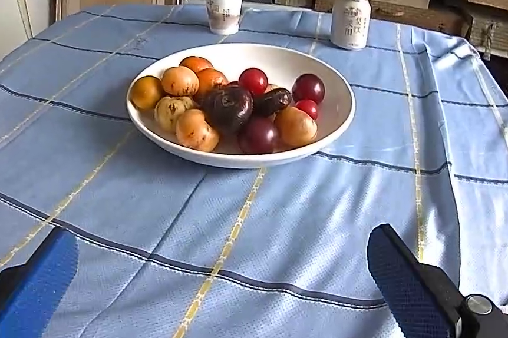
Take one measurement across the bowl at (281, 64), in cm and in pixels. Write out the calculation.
Real size ≈ 24.8 cm
Opposite edges: (127, 105), (355, 105)
Size in the image = 355 − 127 = 228 px
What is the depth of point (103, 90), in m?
0.48
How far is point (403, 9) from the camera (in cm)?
126.8
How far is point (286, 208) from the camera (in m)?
0.30
